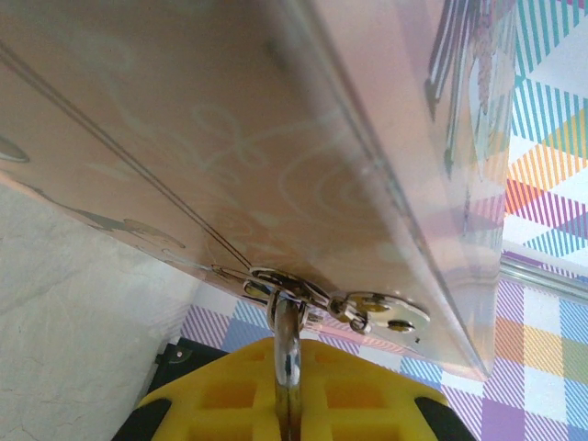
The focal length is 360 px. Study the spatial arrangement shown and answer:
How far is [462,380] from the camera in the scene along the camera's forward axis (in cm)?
72.0

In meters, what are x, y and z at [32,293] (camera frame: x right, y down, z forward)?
(-0.131, 0.037, 0.183)

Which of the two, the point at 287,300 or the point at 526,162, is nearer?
the point at 287,300

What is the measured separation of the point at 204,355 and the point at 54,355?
0.299 metres

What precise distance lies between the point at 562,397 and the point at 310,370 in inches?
36.65

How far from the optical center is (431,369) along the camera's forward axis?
72.1 cm

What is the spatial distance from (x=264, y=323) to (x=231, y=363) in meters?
0.664

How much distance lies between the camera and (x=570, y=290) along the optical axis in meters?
0.827

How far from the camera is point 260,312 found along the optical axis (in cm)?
72.3

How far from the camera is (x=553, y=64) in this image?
0.422 meters

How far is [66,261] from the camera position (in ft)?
0.671

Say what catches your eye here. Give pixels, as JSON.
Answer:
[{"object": "hasp", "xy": [368, 309]}]

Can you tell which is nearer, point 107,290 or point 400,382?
point 400,382

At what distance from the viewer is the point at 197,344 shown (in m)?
0.511

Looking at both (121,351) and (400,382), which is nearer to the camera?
(400,382)

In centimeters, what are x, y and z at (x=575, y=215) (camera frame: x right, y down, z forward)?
(51.7, -1.1, 64.3)

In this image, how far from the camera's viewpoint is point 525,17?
15.20 inches

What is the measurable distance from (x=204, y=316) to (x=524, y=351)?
2.220 feet
